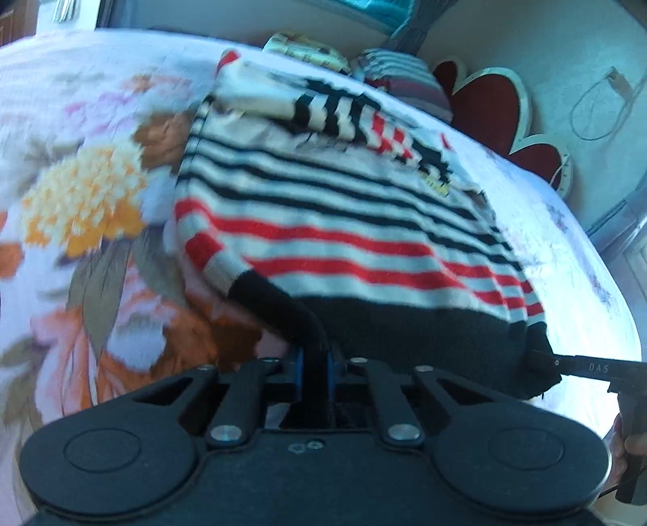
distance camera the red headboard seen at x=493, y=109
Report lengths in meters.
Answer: 1.316 meters
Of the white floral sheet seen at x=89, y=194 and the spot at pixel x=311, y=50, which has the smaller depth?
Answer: The white floral sheet seen at x=89, y=194
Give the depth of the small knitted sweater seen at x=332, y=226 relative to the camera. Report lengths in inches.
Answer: 9.3 inches
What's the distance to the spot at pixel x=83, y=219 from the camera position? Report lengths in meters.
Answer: 0.151 meters
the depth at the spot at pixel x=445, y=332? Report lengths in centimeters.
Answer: 21.7 centimeters
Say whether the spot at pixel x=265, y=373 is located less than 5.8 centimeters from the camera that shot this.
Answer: No
